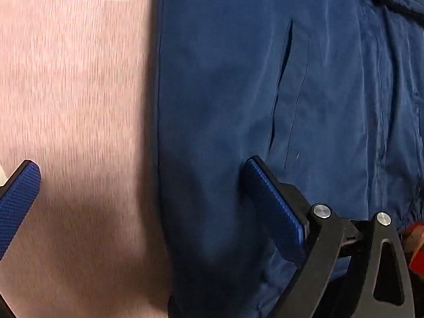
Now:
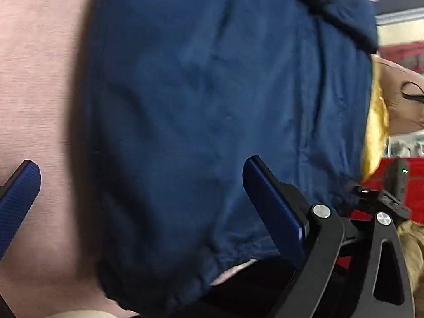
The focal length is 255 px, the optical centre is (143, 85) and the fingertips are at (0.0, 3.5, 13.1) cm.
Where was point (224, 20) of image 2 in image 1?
[287, 52]
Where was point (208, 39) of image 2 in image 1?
[269, 78]
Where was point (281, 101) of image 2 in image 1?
[353, 117]
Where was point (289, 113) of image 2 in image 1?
[363, 127]
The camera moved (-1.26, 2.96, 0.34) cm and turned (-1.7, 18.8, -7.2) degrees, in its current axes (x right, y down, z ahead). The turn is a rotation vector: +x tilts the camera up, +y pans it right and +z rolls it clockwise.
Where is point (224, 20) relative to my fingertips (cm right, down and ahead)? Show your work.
Match in image 1: (287, 52)
Lens distortion: too large to triangulate
Estimated depth ≈ 18.5 cm
Right of the camera ≈ 6.3 cm
Down from the camera ≈ -5.1 cm
Offset = (right, down, depth) - fingertips = (6.3, -5.1, 18.5) - (0.0, 3.5, 13.1) = (6.3, -8.6, 5.4) cm
If I closed now, would that point be between the fingertips? no
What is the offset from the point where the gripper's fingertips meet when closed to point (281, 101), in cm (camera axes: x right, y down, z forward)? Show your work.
Match in image 1: (353, 117)
Lens distortion: too large to triangulate
Estimated depth ≈ 23.7 cm
Right of the camera ≈ 14.3 cm
Down from the camera ≈ 1.6 cm
Offset = (right, down, depth) - fingertips = (14.3, 1.6, 23.7) - (0.0, 3.5, 13.1) = (14.3, -1.9, 10.6) cm
If I closed now, would that point be between the fingertips? no
